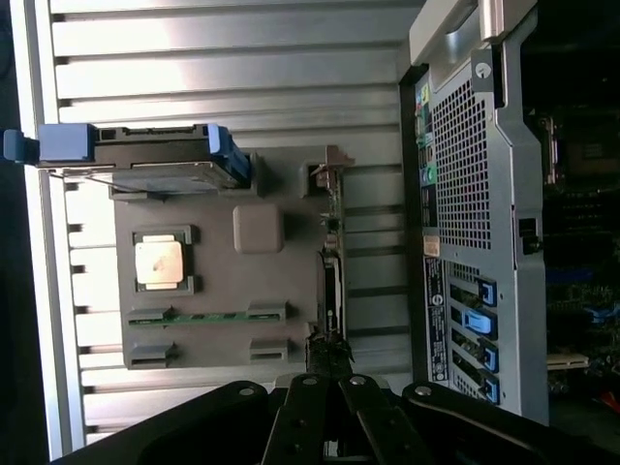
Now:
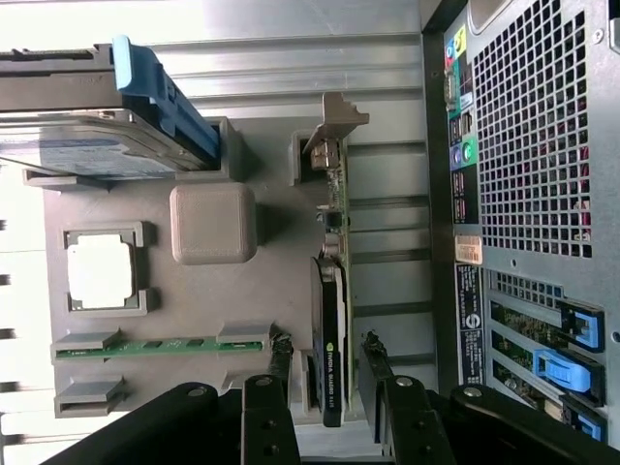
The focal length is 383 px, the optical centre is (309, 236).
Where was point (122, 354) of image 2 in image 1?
[176, 322]
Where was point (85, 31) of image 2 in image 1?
[146, 81]
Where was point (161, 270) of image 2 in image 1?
[202, 262]
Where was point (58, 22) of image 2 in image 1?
[126, 75]
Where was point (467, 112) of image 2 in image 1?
[429, 146]
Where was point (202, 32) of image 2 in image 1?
[234, 81]
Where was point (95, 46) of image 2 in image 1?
[194, 125]
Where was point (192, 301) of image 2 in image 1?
[226, 285]
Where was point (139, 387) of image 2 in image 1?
[186, 350]
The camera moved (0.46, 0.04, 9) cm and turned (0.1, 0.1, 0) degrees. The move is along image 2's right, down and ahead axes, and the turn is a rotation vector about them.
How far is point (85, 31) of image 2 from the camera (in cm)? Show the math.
Match in image 1: (146, 81)
Lens distortion: small
With the camera's turn undone = (146, 81) rotated by (-0.1, -0.1, 0) degrees = (145, 82)
Disparity in x = 145 - 85 = 60 px
Pixels from centre = 145 - 309 = -164 px
Depth = (focal length * move right - pixels from centre * move ahead) / disparity = (383 * 0.46 - (-164) * 9) / 60 = (176.18 - (-1476)) / 60 = 1652.18 / 60 = 27.5 cm
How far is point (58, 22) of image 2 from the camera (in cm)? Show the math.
Match in image 1: (126, 75)
Lens distortion: small
With the camera's turn undone = (126, 75) rotated by (-0.1, -0.1, 0) degrees = (125, 76)
Disparity in x = 125 - 58 = 67 px
Pixels from centre = 125 - 309 = -184 px
Depth = (focal length * move right - pixels from centre * move ahead) / disparity = (383 * 0.46 - (-184) * 9) / 67 = (176.18 - (-1656)) / 67 = 1832.18 / 67 = 27.3 cm
